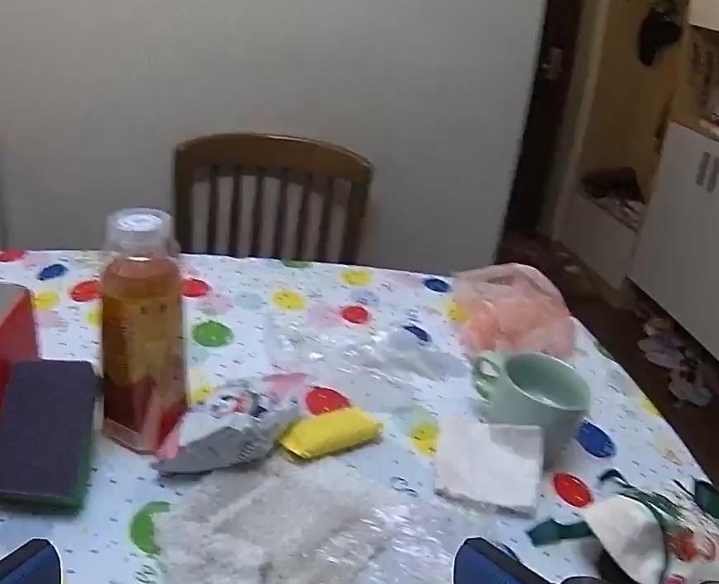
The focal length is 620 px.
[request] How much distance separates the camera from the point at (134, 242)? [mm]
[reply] 389 mm.
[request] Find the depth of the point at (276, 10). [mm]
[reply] 1249 mm.
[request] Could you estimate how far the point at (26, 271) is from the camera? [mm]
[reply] 683 mm.
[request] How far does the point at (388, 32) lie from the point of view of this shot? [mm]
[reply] 1322 mm.
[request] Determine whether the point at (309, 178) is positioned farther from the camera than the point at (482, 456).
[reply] Yes.
